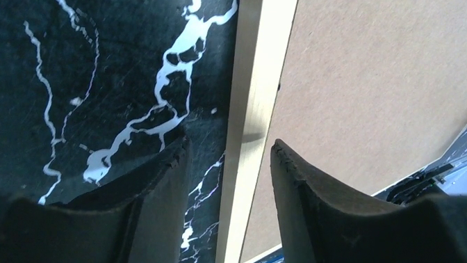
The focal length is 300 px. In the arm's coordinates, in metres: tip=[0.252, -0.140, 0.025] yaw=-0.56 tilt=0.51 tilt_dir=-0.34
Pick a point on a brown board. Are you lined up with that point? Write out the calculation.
Brown board: at (413, 29)
Going straight down, the gripper lands at: (219, 126)
Error right in the picture ≈ 0.119 m
Error up in the picture ≈ 0.030 m
Picture right, in the arm's axes = (cos(yaw), sin(yaw)) = (cos(-0.56), sin(-0.56)) = (0.847, -0.531)
Picture up, in the arm's axes = (-sin(yaw), cos(yaw)) = (0.531, 0.847)
Move = error right * picture right + error up * picture up = 0.119 * (0.847, -0.531) + 0.030 * (0.531, 0.847) = (0.117, -0.038) m
Target = tip + move = (0.252, -0.140) + (0.117, -0.038) = (0.369, -0.178) m
Length of the move = sqrt(0.117^2 + (-0.038)^2) = 0.123 m
Lined up (within 0.02 m)? 0.123 >= 0.02, so no
